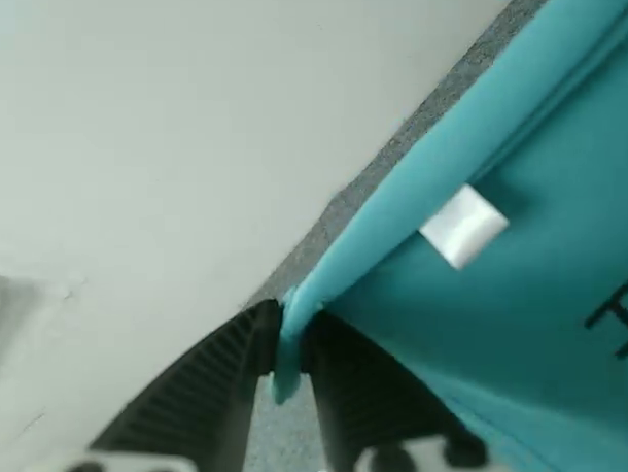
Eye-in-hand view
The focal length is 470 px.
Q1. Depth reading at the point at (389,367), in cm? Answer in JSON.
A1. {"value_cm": 10.4}

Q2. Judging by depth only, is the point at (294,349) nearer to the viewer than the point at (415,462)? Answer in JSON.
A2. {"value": false}

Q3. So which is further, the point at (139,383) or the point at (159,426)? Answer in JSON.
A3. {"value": "point at (139,383)"}

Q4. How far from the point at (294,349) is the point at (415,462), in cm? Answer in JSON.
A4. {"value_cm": 5.6}

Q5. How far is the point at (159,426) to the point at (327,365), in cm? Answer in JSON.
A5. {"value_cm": 3.8}

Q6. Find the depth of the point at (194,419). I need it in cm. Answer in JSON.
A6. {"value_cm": 8.7}

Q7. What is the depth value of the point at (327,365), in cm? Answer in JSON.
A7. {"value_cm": 10.7}

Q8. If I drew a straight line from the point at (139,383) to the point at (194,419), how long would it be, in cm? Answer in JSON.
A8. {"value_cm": 63.5}

